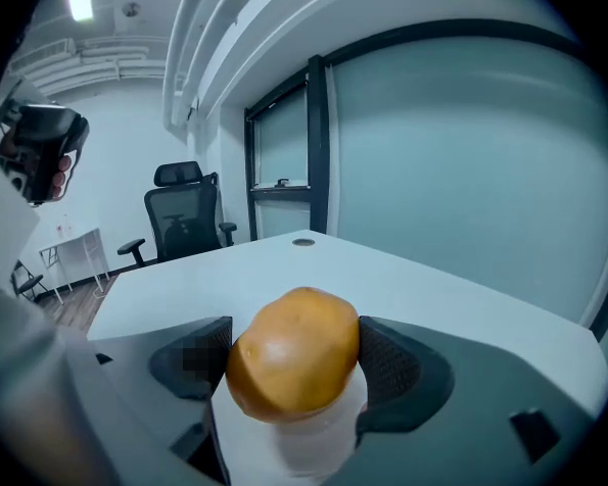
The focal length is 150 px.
**Question:** The round orange-brown food at [293, 351]: more than 0.9 inches from the lens or not? Return JSON.
**Answer:** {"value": true}

**Question:** Farther one, the point at [160, 268] or the point at [338, 332]? Return JSON.
**Answer:** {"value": "point at [160, 268]"}

**Question:** Looking at this photo, would you say the point at [185, 125] is nearer to the camera than the point at [269, 127]? Return JSON.
**Answer:** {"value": false}

**Question:** What is the distance between the camera and the point at [330, 143]? Answer in inches. Return JSON.
**Answer:** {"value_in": 32.7}

**Question:** Compute the depth of the point at [422, 272] in camera coordinates. Answer in inches. Return JSON.
**Answer:** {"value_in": 11.8}

**Question:** If you measured straight from the round orange-brown food at [293, 351] to the point at [338, 332] with a ruler, what would you get? Answer in inches. Return JSON.
**Answer:** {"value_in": 1.0}

**Question:** For this image, determine the depth of the point at [411, 155]. Answer in inches. Return JSON.
**Answer:** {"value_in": 23.2}

